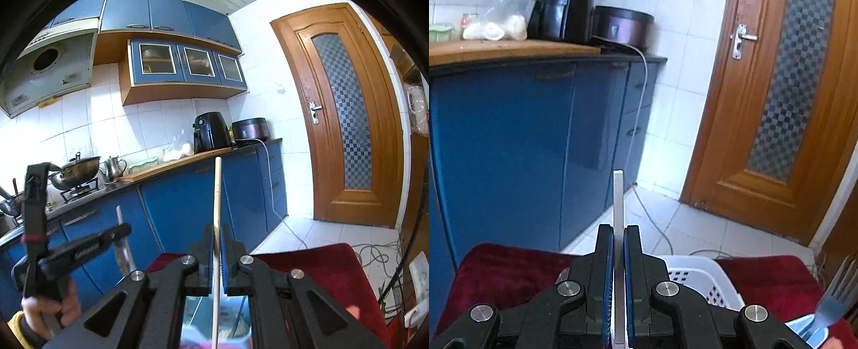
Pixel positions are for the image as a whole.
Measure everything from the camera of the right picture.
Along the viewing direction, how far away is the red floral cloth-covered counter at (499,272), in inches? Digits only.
12.8
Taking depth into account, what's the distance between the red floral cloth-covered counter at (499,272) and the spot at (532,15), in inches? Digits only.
35.6
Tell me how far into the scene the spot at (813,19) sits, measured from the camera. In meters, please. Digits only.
1.046
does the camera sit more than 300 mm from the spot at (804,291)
yes
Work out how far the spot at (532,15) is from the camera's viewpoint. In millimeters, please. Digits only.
844
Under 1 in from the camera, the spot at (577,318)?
no
